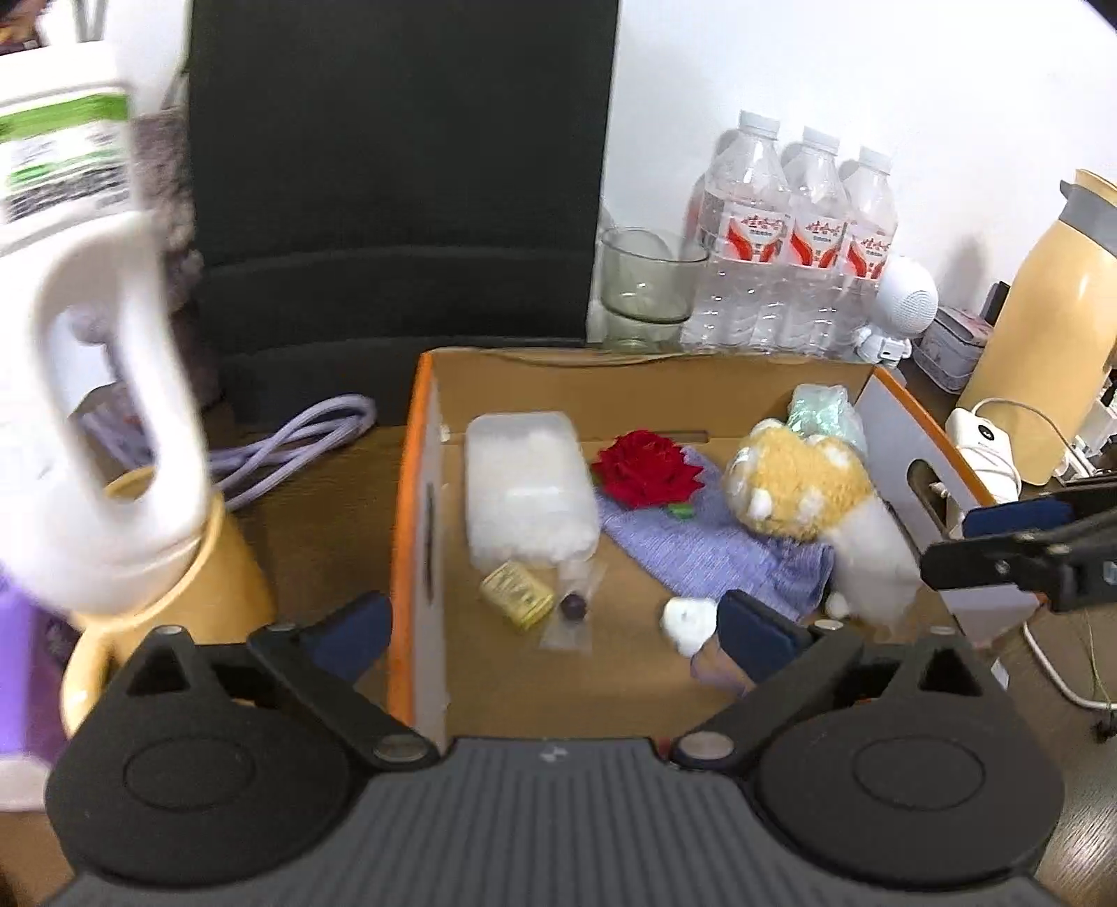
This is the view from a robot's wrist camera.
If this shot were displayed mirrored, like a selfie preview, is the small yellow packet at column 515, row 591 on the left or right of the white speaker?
right

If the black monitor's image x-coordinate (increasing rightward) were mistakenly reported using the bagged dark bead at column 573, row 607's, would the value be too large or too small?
too large

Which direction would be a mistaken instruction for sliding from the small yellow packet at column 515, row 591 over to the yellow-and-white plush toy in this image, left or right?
left

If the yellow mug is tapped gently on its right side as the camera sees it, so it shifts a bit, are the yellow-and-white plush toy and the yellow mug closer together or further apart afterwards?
further apart

